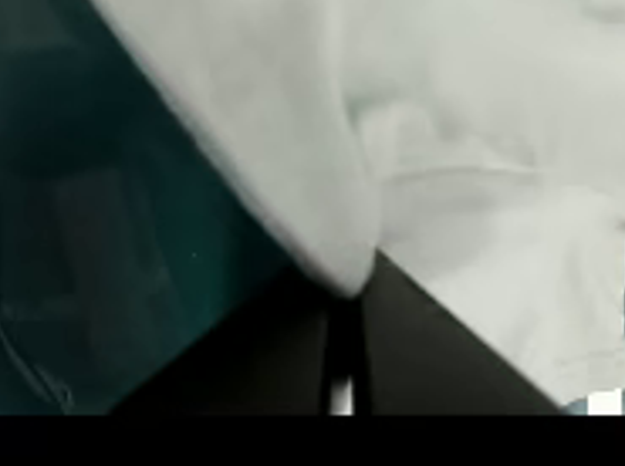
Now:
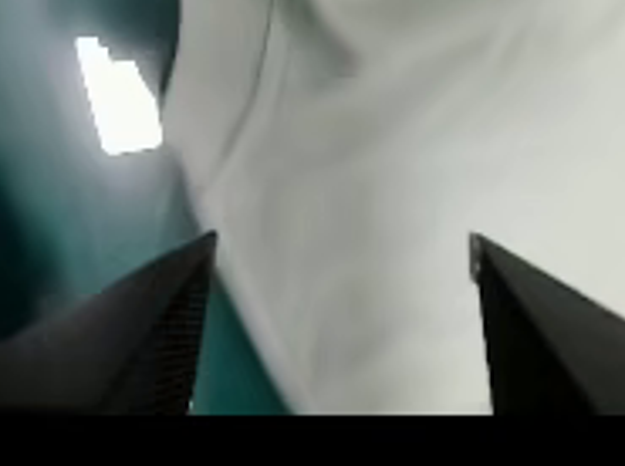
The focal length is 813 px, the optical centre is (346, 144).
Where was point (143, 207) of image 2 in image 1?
out of view
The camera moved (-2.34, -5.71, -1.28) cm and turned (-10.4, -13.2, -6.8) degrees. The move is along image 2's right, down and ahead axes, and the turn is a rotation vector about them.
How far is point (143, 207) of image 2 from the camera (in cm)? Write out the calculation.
Same point in image 1: out of view, so can't triangulate
Estimated depth: about 27.3 cm
